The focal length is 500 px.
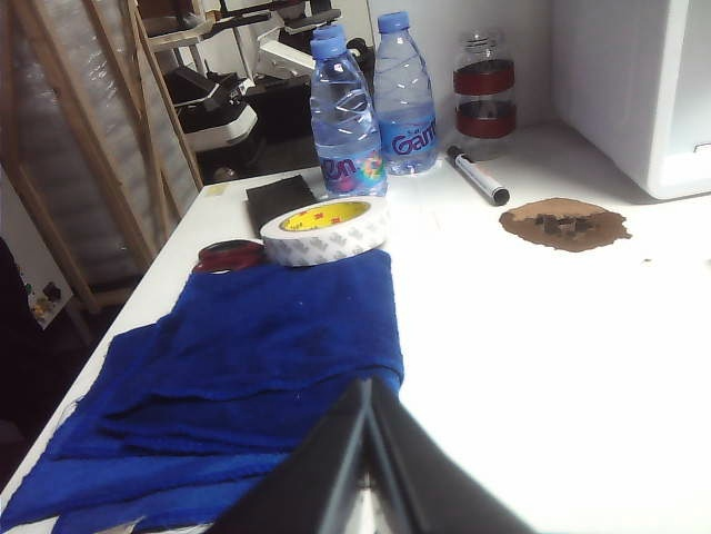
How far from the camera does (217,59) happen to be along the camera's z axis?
3.69 metres

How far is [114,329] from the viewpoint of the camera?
444 mm

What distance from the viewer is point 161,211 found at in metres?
2.02

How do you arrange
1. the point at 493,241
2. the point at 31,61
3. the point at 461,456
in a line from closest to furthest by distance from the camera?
the point at 461,456
the point at 493,241
the point at 31,61

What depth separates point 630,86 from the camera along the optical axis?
0.44 meters

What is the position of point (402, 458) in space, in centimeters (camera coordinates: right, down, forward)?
(0.5, 2.5, 6.7)

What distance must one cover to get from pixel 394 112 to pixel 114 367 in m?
0.37

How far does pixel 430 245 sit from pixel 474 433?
0.667 feet

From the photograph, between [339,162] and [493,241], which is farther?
[339,162]

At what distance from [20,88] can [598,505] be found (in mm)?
1852

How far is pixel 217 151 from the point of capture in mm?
2858

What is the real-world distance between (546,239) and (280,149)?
284.7cm

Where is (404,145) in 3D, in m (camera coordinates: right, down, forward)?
(0.045, -0.139, 0.566)

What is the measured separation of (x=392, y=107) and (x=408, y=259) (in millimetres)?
202

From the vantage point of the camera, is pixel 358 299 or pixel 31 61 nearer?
pixel 358 299

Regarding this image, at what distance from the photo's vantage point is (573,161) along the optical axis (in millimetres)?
534

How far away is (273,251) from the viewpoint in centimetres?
44.3

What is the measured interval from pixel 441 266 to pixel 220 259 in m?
0.21

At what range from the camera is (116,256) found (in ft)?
5.99

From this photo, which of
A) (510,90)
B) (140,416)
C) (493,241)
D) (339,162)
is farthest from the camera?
(510,90)

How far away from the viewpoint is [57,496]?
12.31 inches

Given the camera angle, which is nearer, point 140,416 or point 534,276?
point 140,416

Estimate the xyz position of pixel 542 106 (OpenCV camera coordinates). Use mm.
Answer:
(223, -204, 637)
